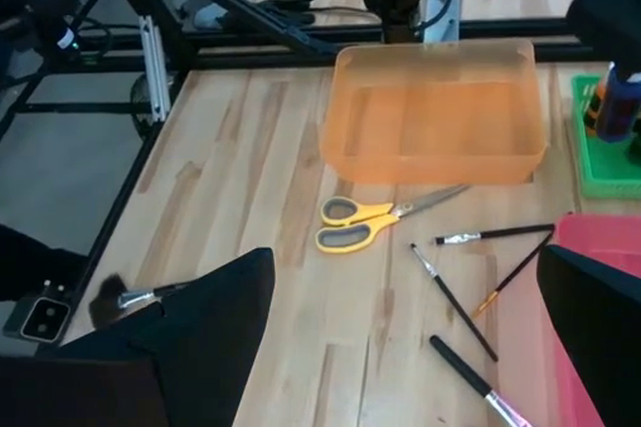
Q1. How far left or right should I steer the arm to line up with the yellow scissors, in cm? Don't use digits.
A1. Four centimetres to the left

Q2. How far left or right should I steer the arm to line up with the blue paint bottle, in cm? Don't use digits.
A2. Twenty centimetres to the right

Q3. How far must the end effector move forward until its tips are level with the yellow scissors, in cm? Don't use digits.
A3. Thirty-six centimetres

